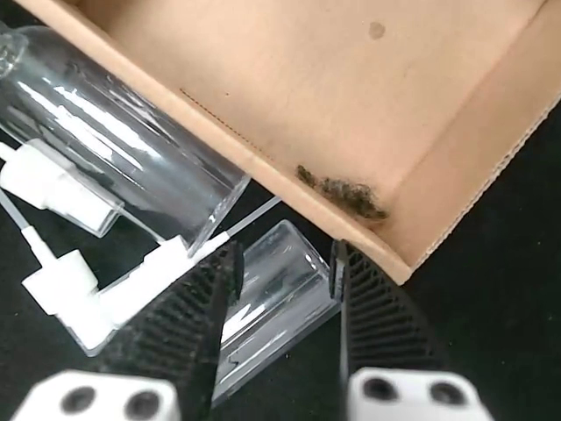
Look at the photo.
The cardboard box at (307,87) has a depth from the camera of 6.3 in.
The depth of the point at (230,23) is 6.2 in.
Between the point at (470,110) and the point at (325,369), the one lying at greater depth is the point at (325,369).
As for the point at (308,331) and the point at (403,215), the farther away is the point at (308,331).
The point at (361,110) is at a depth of 6.4 in.
